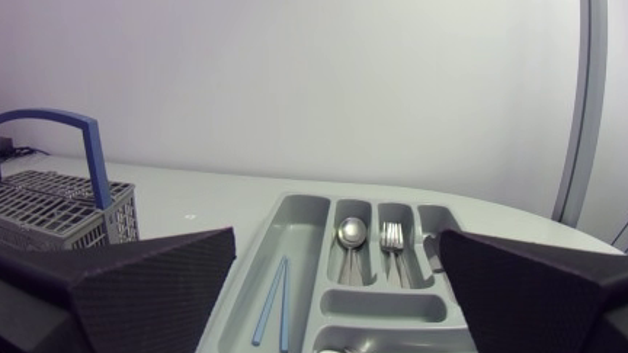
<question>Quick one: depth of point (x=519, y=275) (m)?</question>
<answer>approx. 0.060 metres</answer>
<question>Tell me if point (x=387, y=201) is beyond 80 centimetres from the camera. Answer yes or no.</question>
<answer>no</answer>
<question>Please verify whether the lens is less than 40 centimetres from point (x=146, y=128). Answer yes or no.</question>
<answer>no</answer>
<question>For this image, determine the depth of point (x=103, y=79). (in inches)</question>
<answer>approx. 30.3 inches</answer>
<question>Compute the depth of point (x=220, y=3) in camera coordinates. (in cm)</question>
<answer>approx. 70.3 centimetres</answer>
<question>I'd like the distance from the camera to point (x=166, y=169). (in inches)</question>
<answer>approx. 32.2 inches</answer>
